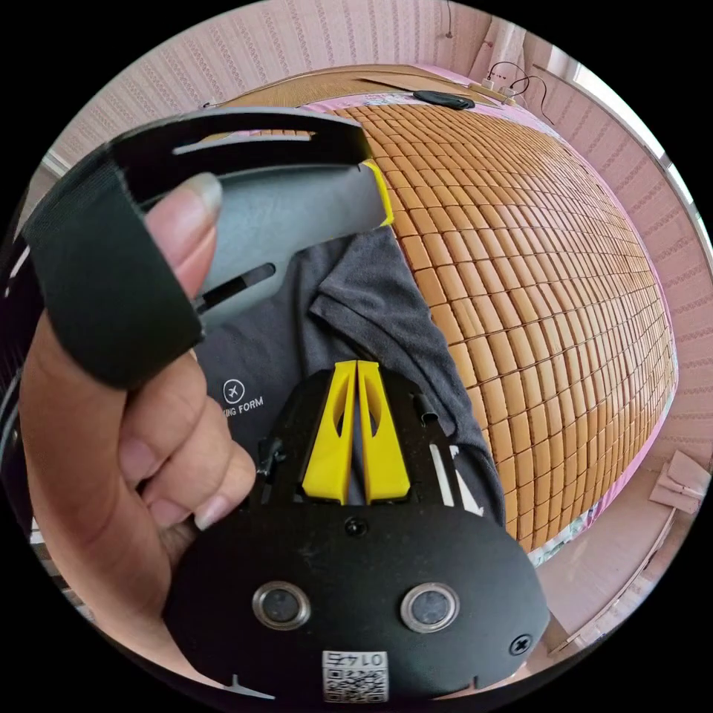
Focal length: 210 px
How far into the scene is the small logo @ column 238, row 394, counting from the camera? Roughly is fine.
8 in

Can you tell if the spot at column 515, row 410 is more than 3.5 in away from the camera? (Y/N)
Y

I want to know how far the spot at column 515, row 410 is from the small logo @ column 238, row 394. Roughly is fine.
11 in

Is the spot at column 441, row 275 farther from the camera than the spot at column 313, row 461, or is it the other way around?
the spot at column 441, row 275

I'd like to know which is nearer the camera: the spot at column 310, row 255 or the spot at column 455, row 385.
the spot at column 455, row 385

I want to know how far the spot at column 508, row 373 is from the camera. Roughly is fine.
7 in

